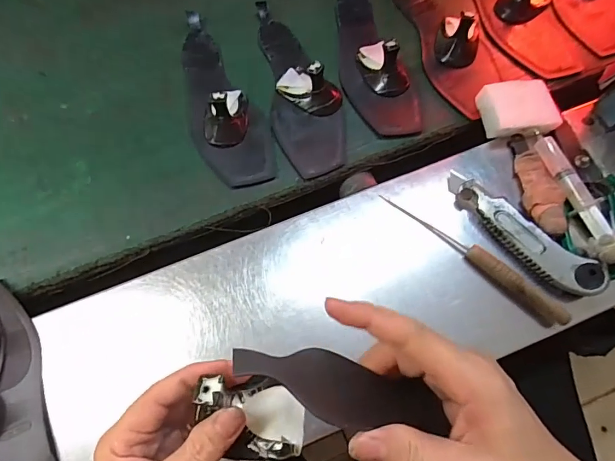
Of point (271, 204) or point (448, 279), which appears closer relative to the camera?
point (448, 279)

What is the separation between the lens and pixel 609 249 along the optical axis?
39.6cm

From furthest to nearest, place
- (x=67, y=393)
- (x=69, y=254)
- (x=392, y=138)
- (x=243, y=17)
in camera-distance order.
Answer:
(x=243, y=17), (x=392, y=138), (x=69, y=254), (x=67, y=393)

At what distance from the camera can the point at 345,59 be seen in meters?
0.53

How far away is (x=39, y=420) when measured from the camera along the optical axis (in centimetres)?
35.5

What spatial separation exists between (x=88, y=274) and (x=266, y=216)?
0.19 meters

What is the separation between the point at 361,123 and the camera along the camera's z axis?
497 mm

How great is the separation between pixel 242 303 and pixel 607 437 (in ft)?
4.06

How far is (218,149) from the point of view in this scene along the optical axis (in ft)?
1.57

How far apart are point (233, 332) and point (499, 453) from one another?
242 millimetres

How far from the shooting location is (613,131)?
0.48 meters

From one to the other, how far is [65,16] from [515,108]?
0.57 m

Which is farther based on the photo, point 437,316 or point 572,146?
point 572,146

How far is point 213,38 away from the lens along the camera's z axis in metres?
0.54

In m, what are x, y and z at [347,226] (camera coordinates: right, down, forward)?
(0.039, -0.004, 0.426)

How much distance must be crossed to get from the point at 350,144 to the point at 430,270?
171 mm

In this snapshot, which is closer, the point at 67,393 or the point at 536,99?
the point at 67,393

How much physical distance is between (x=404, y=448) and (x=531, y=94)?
40.3 centimetres

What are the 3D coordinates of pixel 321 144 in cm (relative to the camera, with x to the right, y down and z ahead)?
(1.6, -9.8, 48.3)

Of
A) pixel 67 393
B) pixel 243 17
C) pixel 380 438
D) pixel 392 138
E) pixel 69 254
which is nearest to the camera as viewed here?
pixel 380 438

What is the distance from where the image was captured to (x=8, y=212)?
0.45 metres

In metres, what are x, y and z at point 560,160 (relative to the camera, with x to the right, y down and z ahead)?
(0.255, -0.071, 0.438)

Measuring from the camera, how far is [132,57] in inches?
21.15
